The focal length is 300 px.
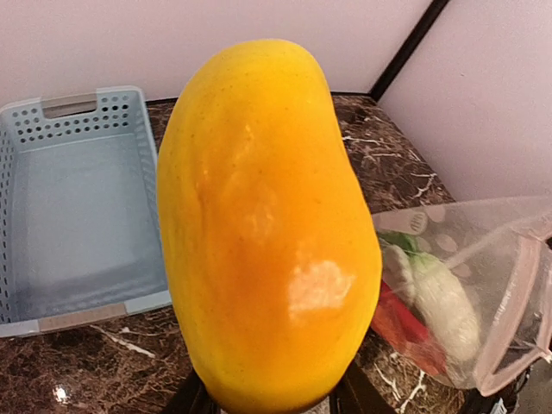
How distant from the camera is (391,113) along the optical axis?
83.5 centimetres

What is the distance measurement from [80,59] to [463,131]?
0.863 metres

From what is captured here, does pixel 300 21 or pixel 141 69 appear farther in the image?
pixel 300 21

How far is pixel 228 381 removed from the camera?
62 millimetres

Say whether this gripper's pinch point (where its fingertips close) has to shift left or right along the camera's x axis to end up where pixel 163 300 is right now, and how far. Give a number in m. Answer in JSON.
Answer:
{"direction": "left", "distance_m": 0.091}

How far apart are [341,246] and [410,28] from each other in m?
0.862

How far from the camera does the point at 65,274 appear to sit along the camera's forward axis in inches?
10.72

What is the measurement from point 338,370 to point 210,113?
7.1 centimetres

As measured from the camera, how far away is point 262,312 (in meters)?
0.058

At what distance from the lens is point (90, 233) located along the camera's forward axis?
12.24 inches

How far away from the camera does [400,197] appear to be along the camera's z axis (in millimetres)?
567

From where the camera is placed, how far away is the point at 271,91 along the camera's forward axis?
0.221 feet

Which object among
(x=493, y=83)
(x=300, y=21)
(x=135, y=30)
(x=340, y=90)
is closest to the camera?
(x=135, y=30)

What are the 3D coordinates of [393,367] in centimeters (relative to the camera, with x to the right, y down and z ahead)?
(17.6, 22.4, 34.9)

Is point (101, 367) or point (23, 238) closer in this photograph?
point (101, 367)

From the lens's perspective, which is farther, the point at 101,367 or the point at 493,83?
the point at 493,83

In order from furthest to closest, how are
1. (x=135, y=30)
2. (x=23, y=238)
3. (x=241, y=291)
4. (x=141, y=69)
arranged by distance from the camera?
1. (x=141, y=69)
2. (x=135, y=30)
3. (x=23, y=238)
4. (x=241, y=291)

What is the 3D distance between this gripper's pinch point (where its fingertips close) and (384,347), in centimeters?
34.5

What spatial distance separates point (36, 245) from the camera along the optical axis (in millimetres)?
273

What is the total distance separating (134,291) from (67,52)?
35.9 centimetres

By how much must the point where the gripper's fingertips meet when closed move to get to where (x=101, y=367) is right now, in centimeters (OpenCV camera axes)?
(-17.5, 11.1, 14.8)

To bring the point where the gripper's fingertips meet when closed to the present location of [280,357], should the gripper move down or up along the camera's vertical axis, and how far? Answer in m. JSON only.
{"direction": "up", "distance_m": 0.022}

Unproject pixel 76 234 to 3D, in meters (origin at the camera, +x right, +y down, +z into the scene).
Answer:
(-0.231, 0.031, 0.303)

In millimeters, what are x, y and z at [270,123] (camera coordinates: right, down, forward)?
(0, -19, 65)

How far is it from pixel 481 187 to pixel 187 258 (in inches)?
32.36

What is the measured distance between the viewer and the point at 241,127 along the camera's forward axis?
6.4 cm
